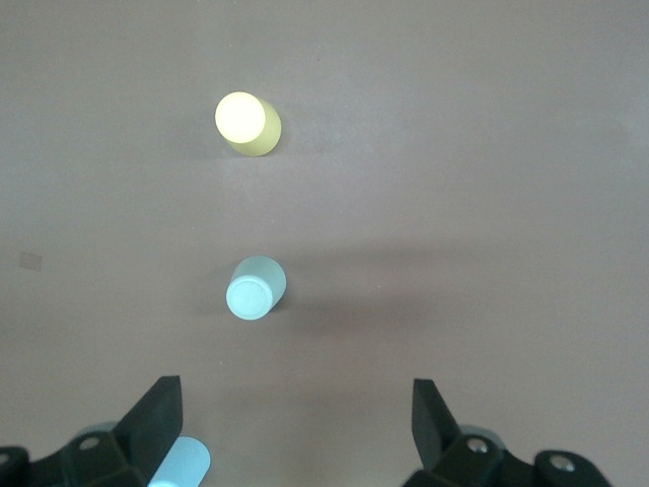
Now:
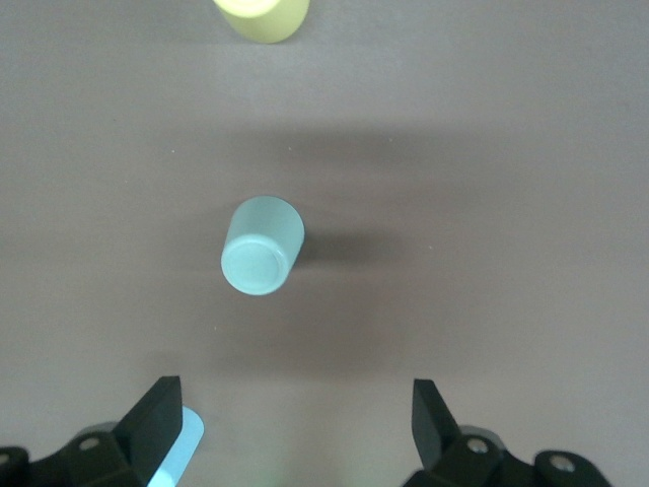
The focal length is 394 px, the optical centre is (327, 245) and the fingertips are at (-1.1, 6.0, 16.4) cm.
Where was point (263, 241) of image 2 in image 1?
[255, 280]
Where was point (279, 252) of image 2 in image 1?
[267, 288]
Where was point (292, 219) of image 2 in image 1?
[277, 271]
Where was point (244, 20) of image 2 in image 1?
[241, 144]
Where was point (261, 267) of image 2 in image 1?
[253, 298]
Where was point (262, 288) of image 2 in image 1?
[255, 314]
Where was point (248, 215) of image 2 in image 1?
[245, 265]
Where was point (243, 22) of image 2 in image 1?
[240, 145]
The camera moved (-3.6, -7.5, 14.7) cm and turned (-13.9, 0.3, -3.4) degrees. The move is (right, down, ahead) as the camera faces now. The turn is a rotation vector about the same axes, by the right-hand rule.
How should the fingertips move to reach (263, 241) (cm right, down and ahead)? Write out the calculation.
Match in image 1: (255, 280)
Lens distortion: small
Without the rotation = (255, 280) rotated by (13.9, -0.3, 3.4) degrees = (253, 179)
Disparity in y = 179 - 241 = -62 px
Pixels from centre = 179 - 245 = -66 px
Depth = (focal length × move down - pixels from centre × move ahead) / disparity = (394 × (-7.5) - (-66) × 14.7) / (-62) = (-2955 - (-970.2)) / (-62) = -1984.8 / (-62) = 32.0 cm
Right of the camera = (x - centre x) × depth / focal length = (263 - 327) × 32.0 / 394 = -5.2 cm
Down from the camera = (y - centre y) × depth / focal length = (241 - 245) × 32.0 / 394 = -0.3 cm
From the fingertips = (right, down, depth) - fingertips = (-5.2, -0.3, 32.0) - (-1.1, 6.0, 16.4) = (-4.1, -6.3, 15.6) cm
Between the fingers? no
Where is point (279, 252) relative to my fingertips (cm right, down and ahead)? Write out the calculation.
Match in image 1: (267, 288)
Lens distortion: small
Without the rotation = (267, 288) rotated by (13.9, -0.3, 3.4) degrees = (265, 188)
Disparity in y = 188 - 252 = -64 px
Pixels from centre = 188 - 245 = -57 px
Depth = (focal length × move down - pixels from centre × move ahead) / disparity = (394 × (-7.5) - (-57) × 14.7) / (-64) = (-2955 - (-837.9)) / (-64) = -2117.1 / (-64) = 33.1 cm
Right of the camera = (x - centre x) × depth / focal length = (279 - 327) × 33.1 / 394 = -4.0 cm
Down from the camera = (y - centre y) × depth / focal length = (252 - 245) × 33.1 / 394 = 0.6 cm
From the fingertips = (right, down, depth) - fingertips = (-4.0, 0.6, 33.1) - (-1.1, 6.0, 16.4) = (-2.9, -5.4, 16.7) cm
Between the fingers? no
